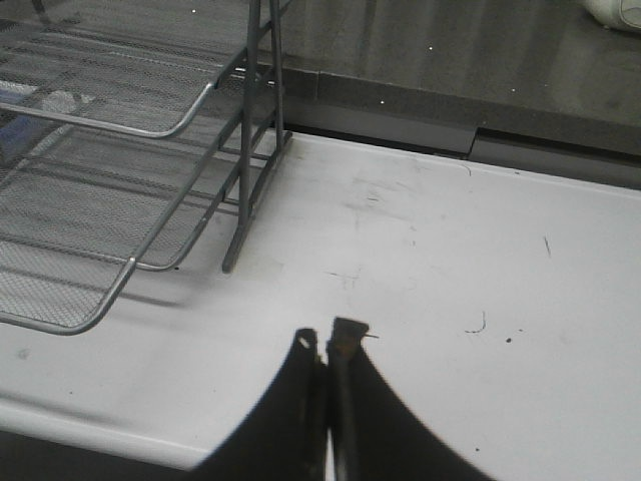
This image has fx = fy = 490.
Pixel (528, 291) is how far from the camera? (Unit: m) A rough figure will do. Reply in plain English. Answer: The range from the camera to pixel (528, 291) is 0.51 meters.
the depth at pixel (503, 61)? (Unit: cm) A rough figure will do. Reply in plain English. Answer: The z-distance from the camera to pixel (503, 61) is 75 centimeters.
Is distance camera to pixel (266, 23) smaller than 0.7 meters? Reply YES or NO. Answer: YES
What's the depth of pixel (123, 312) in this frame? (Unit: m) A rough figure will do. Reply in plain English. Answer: In this image, the depth of pixel (123, 312) is roughly 0.44 meters.
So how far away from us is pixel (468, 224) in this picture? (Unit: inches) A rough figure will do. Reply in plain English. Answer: The range from the camera to pixel (468, 224) is 23 inches.
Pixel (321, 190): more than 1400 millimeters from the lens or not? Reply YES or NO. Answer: NO
